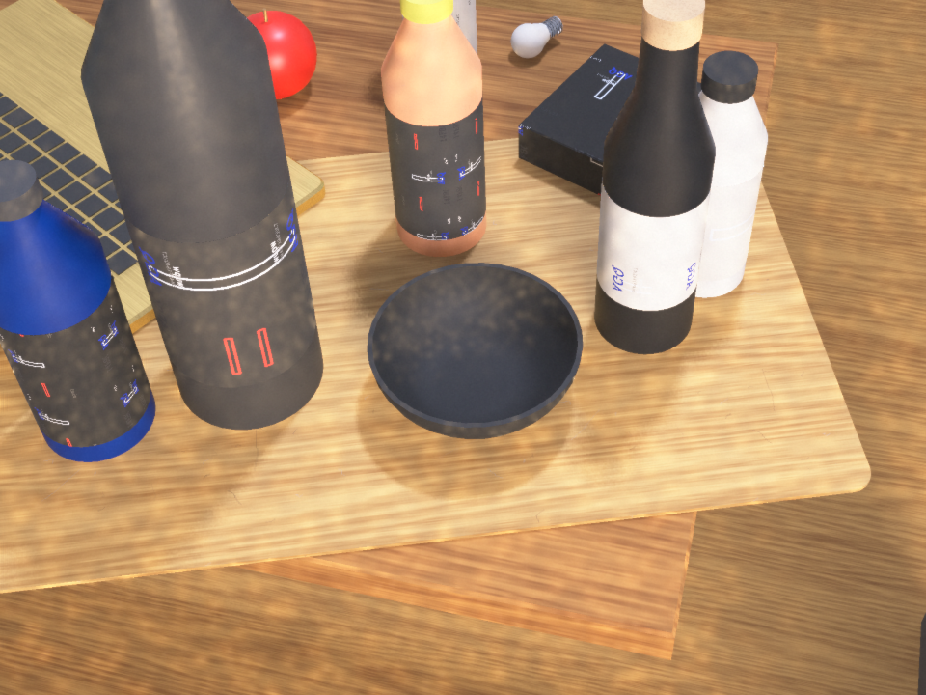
The bowl at (475, 349) is less than 100 cm from camera, true?
[A] Yes
[B] No
Answer:
[A] Yes
What is the depth value of the surface at (611, 662)?
[A] 155 cm
[B] 90 cm
Answer:
[A] 155 cm
Depth order question: does the surface at (674, 84) come after the bottle at (435, 131) going away from the camera?
[A] Yes
[B] No
Answer:
[B] No
What's the camera's distance to the surface at (840, 657)?
[A] 247 cm
[B] 96 cm
[C] 154 cm
Answer:
[C] 154 cm
I want to know how far the surface at (628, 320) is from the camera.
[A] 41 cm
[B] 22 cm
[C] 79 cm
Answer:
[C] 79 cm
